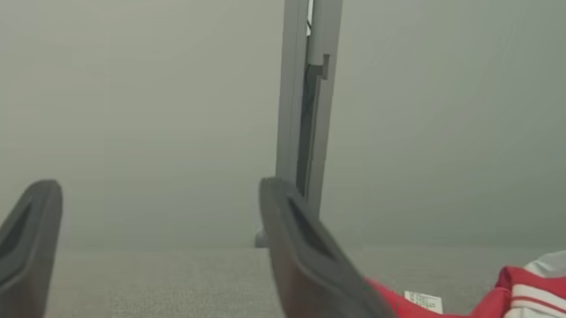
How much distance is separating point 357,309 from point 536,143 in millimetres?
780

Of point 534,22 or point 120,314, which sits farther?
point 534,22

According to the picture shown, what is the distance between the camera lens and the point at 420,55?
0.713 meters

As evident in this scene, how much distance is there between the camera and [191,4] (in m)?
0.628

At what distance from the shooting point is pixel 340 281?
0.264 feet

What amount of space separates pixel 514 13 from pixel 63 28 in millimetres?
587

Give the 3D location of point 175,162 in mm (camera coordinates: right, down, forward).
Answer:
(-152, 4, 696)

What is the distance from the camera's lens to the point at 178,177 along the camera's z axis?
70.5cm

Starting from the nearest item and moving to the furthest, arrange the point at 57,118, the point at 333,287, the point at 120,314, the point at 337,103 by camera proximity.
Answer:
the point at 333,287 < the point at 120,314 < the point at 57,118 < the point at 337,103

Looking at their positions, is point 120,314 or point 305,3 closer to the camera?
point 120,314

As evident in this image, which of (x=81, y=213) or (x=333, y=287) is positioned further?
(x=81, y=213)

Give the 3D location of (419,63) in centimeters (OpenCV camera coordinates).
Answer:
(17.9, -12.9, 71.7)

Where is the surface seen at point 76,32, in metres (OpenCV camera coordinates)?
(-0.267, -0.168, 0.610)

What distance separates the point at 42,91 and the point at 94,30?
0.365ft

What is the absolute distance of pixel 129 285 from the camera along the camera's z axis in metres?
0.387

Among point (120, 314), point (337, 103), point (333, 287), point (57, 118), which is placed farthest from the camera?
point (337, 103)

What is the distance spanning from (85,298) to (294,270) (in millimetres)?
327

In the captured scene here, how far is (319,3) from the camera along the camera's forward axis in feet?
2.191

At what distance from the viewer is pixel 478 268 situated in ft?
1.524

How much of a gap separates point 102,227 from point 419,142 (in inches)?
18.71

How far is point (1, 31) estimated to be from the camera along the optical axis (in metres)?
0.591

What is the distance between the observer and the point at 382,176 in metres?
0.770

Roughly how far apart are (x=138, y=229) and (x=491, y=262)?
1.516 feet
